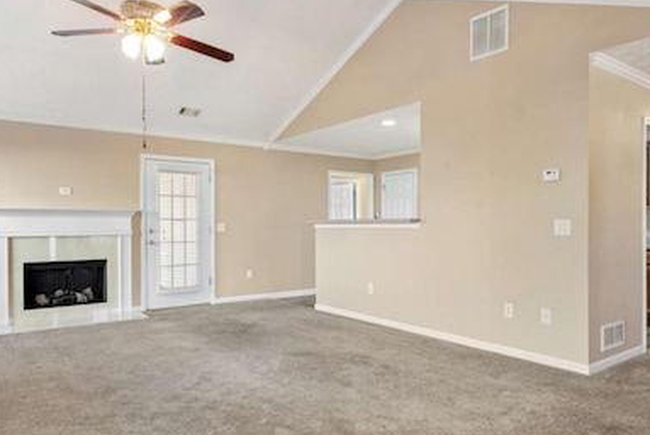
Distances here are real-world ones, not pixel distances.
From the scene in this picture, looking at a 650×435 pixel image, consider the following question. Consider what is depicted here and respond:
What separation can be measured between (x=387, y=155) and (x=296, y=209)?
2.03 m

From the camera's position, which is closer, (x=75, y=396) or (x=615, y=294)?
(x=75, y=396)

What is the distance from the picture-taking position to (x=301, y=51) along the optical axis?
5668 millimetres

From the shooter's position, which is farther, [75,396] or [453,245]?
[453,245]

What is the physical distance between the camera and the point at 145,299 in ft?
21.6

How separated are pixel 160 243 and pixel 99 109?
1.95 meters

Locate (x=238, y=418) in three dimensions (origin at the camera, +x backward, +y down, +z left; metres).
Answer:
(-2.82, 1.21, 0.52)

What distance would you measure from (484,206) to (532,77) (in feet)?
3.78

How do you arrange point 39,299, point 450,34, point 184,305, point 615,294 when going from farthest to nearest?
point 184,305, point 39,299, point 450,34, point 615,294

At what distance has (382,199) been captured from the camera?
28.9 ft

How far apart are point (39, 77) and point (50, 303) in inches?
107

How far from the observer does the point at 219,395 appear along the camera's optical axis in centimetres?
322

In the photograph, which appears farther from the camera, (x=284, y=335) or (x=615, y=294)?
(x=284, y=335)

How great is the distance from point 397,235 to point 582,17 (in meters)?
2.61

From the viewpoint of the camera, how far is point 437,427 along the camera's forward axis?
2.70 m

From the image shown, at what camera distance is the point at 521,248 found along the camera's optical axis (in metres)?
4.12

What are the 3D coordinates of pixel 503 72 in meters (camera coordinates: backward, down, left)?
(-4.29, -1.27, -1.57)

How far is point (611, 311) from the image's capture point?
396cm

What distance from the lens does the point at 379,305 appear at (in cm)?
555

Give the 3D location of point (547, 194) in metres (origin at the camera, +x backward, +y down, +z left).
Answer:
(-3.96, -0.18, -1.82)

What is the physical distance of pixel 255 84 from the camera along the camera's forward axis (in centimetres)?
606

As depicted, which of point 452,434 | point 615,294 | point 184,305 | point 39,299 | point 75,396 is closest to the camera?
point 452,434

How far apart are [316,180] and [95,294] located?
3.85m
